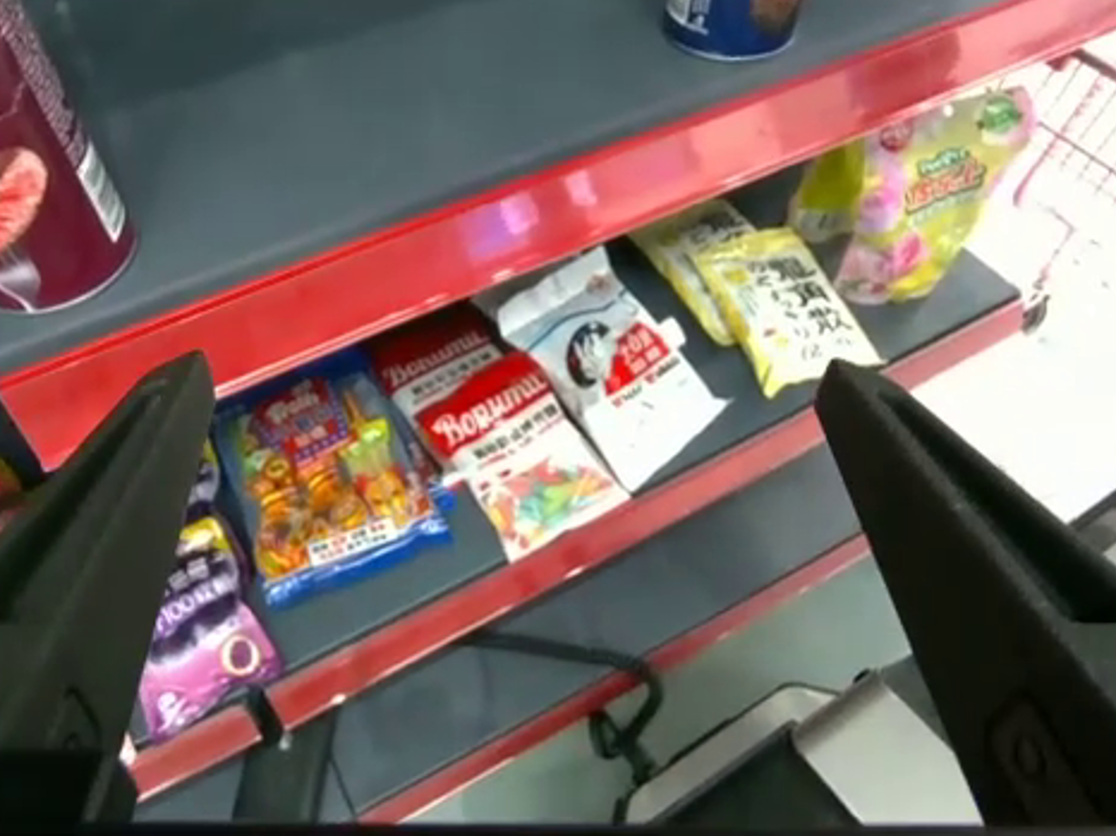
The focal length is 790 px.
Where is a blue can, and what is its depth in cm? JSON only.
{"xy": [731, 10], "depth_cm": 36.3}
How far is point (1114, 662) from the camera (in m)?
0.075
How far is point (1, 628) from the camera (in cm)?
7.8
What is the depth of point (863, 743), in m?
0.293
